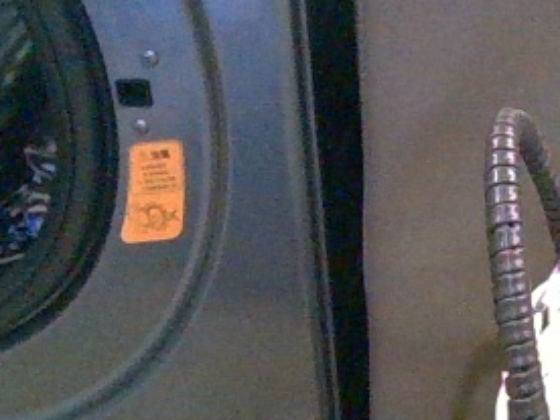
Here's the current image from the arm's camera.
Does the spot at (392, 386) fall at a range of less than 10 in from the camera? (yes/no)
no
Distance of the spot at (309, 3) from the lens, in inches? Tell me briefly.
About 16.8 in.
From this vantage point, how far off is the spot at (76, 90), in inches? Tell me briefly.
Somewhere near 18.3 in.
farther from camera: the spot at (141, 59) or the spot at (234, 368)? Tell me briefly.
the spot at (234, 368)
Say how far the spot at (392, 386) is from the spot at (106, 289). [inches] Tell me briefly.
roughly 7.6 in
